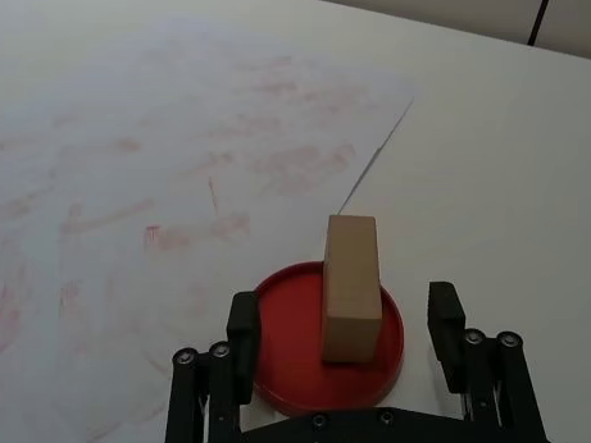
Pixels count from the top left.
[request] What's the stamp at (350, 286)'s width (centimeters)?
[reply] Approx. 2.0 cm.
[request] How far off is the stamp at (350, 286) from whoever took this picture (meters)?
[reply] Approx. 0.180 m.
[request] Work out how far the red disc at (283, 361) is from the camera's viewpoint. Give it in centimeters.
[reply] Approx. 19.8 cm.
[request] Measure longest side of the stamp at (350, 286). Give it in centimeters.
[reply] Approx. 5.6 cm.
